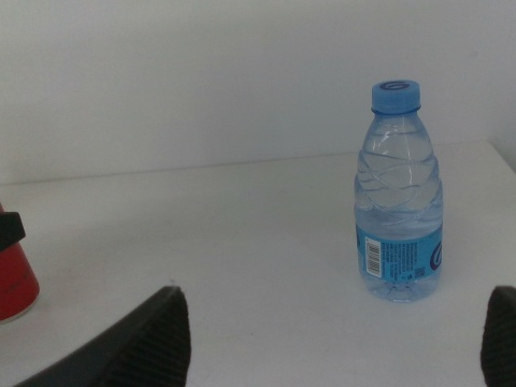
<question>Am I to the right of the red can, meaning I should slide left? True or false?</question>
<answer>True.</answer>
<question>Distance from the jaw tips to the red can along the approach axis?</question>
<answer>24.0 centimeters.</answer>
